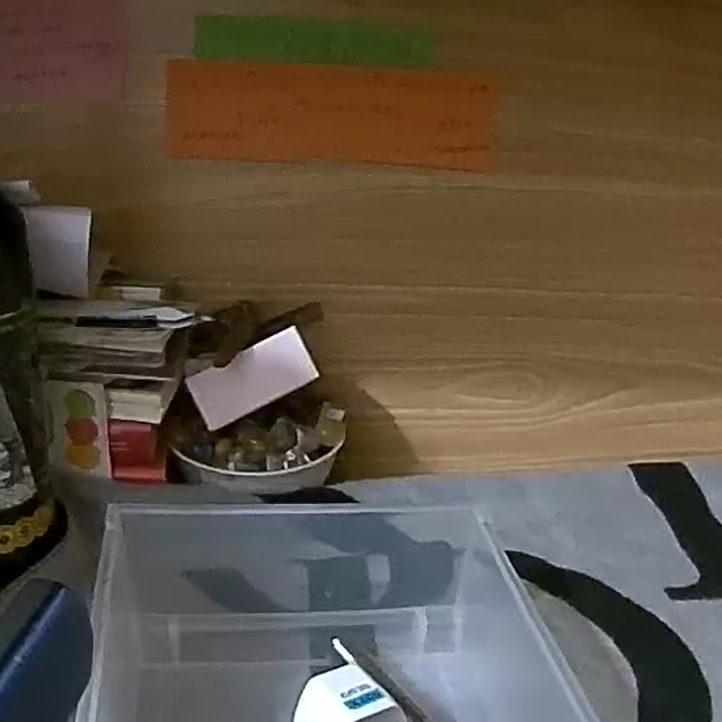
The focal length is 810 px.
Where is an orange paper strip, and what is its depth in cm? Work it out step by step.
Location: (230, 112)
Edge pixels: (166, 107), (496, 121)
Span in pixels = √((496 − 166)² + (121 − 107)²) = 330 px
True span ≈ 21.0 cm
Distance from the camera = focal length × true span ÷ span in pixels = 810 × 21.0 ÷ 330 = 51.5 cm
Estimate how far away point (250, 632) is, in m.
0.350
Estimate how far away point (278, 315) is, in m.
0.524
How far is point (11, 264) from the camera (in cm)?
31.8
